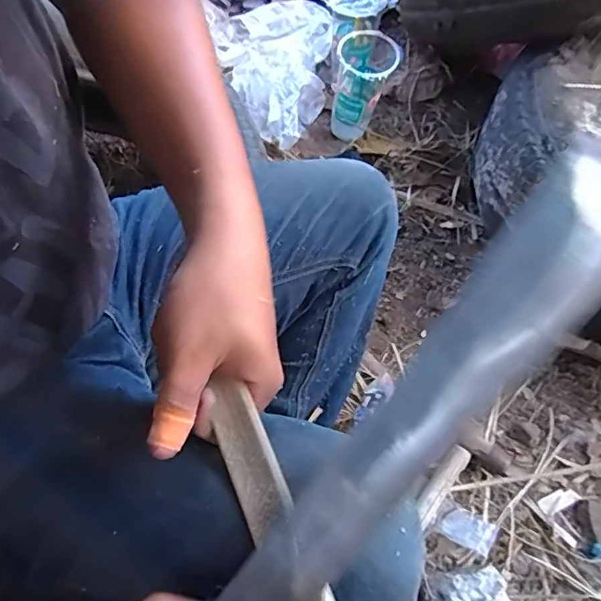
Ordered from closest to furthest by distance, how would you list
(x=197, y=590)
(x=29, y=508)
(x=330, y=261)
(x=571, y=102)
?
1. (x=197, y=590)
2. (x=29, y=508)
3. (x=330, y=261)
4. (x=571, y=102)

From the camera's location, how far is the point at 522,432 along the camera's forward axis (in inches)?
27.97

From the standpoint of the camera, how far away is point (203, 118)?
280 mm

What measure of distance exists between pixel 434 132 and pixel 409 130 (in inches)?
1.65

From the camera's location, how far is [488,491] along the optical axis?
677 millimetres

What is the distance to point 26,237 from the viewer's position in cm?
28.4

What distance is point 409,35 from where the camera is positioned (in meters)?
1.05

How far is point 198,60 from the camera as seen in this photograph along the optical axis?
0.962ft

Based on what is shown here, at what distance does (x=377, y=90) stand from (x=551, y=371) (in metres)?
0.52

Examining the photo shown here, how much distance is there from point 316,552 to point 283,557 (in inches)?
0.57

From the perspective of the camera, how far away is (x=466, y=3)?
0.79 m

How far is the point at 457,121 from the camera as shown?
3.201 ft

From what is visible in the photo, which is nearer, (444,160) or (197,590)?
(197,590)

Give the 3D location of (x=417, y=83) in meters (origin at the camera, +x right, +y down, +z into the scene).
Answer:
(0.209, -0.392, 0.997)

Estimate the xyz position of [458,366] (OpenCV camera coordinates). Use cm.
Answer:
(6.8, 2.9, 23.2)

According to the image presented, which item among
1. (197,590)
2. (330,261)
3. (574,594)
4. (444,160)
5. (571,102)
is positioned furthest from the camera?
(444,160)

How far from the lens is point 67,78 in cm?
30.5

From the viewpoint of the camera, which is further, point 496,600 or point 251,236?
point 496,600

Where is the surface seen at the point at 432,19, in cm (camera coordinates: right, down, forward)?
(19.7, -42.3, 83.9)

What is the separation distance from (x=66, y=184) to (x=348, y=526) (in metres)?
0.24

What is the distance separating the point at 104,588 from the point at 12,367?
0.15 metres

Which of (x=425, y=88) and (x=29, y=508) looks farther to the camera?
(x=425, y=88)

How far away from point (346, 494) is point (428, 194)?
2.390ft
